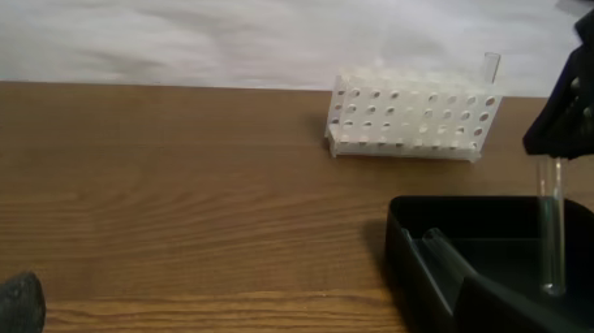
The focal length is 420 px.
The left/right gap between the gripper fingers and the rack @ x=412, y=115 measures 17.6 cm right.
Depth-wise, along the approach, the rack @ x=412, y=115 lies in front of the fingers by 37.6 cm.
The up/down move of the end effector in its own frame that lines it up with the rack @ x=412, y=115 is 10.7 cm down.
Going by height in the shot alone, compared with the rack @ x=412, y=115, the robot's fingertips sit lower.
